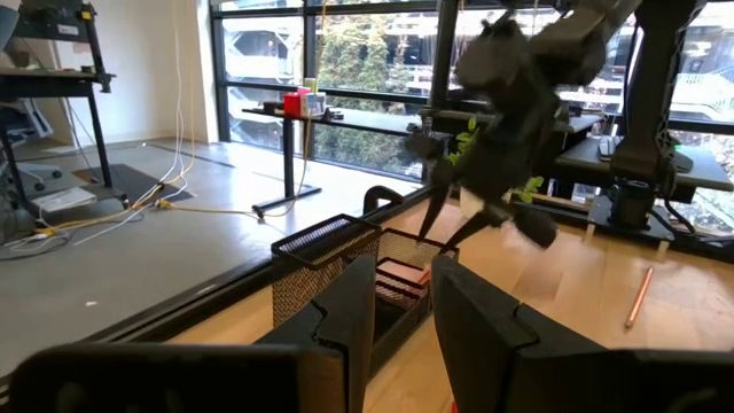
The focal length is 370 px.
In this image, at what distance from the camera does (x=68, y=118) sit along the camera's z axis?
140.77 inches

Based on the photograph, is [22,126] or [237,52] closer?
[22,126]

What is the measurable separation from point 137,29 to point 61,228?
2.614m

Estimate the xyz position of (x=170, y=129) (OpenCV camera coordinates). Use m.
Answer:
(-2.441, -0.992, 4.495)

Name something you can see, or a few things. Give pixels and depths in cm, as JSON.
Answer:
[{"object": "organizer", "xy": [333, 258], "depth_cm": 33.9}]

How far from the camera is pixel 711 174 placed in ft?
2.741

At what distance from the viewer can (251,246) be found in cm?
236.3

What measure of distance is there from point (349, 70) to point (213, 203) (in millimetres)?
1803

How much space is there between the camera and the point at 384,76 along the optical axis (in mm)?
3496

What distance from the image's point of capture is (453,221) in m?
0.677

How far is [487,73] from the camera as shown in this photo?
13.41 inches

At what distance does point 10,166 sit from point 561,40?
10.770 feet

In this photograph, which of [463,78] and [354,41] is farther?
[354,41]

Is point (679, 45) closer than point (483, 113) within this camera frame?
Yes

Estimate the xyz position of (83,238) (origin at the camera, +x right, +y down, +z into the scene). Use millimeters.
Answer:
(-1800, 173, 2299)

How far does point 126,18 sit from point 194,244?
305.6 centimetres

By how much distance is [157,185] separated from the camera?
318.8 centimetres

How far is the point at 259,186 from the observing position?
3431 mm
